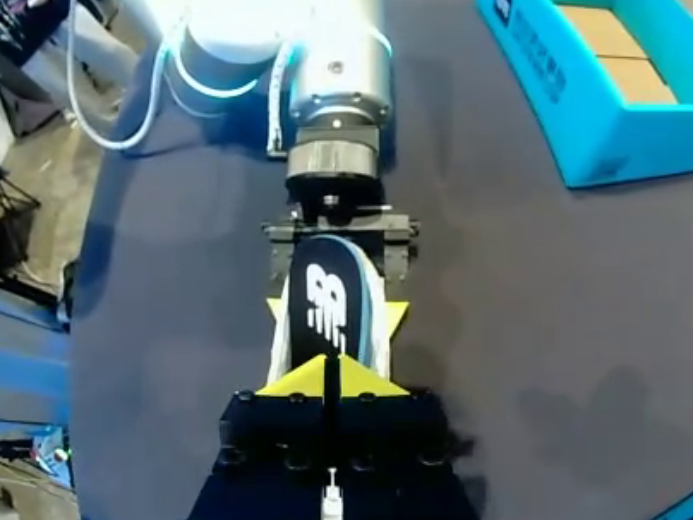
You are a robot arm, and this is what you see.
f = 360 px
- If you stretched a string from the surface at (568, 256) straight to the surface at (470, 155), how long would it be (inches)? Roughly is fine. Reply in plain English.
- The distance is about 6 in.
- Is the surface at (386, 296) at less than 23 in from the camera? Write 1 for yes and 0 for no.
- 1
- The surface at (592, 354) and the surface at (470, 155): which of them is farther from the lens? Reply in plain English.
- the surface at (470, 155)
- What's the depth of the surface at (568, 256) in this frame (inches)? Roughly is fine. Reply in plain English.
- Roughly 13 in.
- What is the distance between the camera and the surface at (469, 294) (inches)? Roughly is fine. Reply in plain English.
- That's 13 in.
